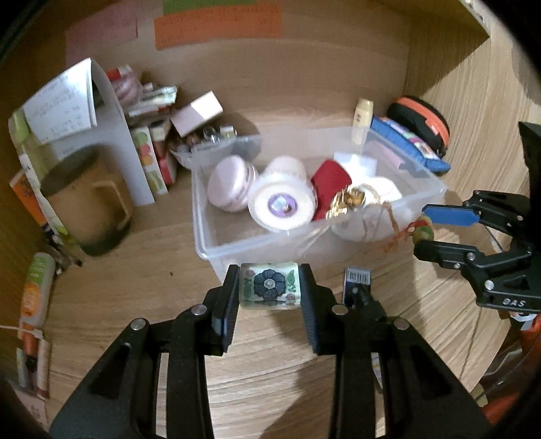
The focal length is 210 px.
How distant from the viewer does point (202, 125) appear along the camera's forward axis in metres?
0.277

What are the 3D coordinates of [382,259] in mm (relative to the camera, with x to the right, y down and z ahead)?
(122, 45, 201)

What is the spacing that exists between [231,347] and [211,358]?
2.0 centimetres

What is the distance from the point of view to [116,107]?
0.510 ft

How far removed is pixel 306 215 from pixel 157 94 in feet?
0.812

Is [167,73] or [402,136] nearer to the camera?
[167,73]

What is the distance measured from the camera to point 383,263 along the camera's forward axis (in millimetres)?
198

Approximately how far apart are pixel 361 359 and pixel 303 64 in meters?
0.404

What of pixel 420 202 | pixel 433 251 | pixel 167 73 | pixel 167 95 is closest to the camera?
pixel 433 251

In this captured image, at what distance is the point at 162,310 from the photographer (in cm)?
15.9

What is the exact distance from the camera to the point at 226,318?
0.074m

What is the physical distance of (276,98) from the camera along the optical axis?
0.333 m

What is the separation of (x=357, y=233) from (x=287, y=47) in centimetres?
32.5

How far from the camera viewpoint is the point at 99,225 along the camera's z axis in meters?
0.174

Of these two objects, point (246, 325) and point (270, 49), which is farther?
point (270, 49)

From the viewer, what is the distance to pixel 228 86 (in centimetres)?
29.4

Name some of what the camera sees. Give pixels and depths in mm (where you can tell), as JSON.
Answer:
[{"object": "small flower-patterned block", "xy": [268, 285], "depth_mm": 113}, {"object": "clear plastic bin", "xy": [217, 243]}, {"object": "tabletop", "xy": [142, 290], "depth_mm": 171}]

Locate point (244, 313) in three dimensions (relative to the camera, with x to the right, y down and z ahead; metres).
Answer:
(-0.022, 0.081, 0.164)
